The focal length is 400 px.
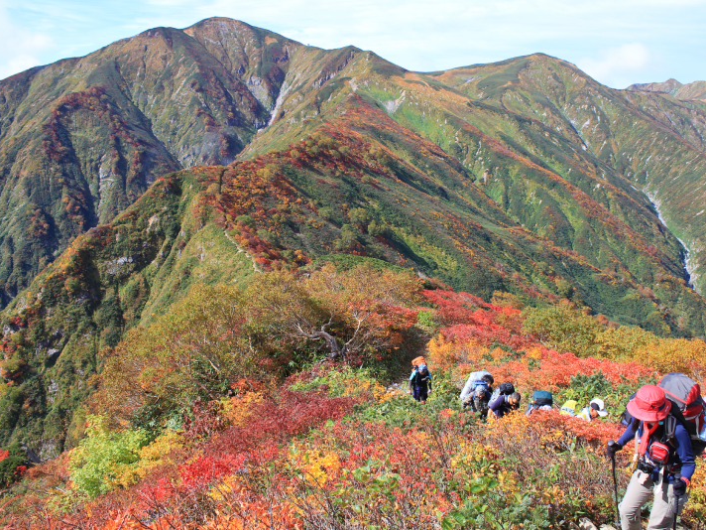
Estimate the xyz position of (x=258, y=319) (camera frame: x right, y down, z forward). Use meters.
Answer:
(-3.57, 2.04, 15.39)

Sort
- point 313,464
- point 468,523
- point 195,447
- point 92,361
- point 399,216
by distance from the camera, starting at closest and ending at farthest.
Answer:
point 468,523 → point 313,464 → point 195,447 → point 92,361 → point 399,216

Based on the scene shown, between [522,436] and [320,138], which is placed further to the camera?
[320,138]

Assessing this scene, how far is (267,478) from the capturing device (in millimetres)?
6203

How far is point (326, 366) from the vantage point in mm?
14375

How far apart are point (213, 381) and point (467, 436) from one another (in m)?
10.2

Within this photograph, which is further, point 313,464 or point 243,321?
point 243,321

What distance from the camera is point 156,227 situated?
5153 centimetres

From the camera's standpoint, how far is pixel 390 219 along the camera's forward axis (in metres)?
68.6

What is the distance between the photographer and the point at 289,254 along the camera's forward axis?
4209 cm

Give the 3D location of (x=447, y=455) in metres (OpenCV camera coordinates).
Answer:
(1.45, 2.90, 6.11)

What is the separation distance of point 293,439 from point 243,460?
4.86 ft

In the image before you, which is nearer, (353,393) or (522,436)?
(522,436)

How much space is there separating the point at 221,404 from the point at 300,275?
2081 cm

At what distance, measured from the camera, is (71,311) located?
4612 cm

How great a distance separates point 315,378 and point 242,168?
165 ft

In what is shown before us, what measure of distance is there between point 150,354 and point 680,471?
645 inches

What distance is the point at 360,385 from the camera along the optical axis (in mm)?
12134

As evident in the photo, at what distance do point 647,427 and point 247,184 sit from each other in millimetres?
54407

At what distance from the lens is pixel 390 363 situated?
16066mm

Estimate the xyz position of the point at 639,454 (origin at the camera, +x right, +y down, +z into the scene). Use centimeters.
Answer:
(358, 236, 491)

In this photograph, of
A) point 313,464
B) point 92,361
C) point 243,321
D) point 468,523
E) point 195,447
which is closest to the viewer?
point 468,523

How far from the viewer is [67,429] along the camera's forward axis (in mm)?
40267
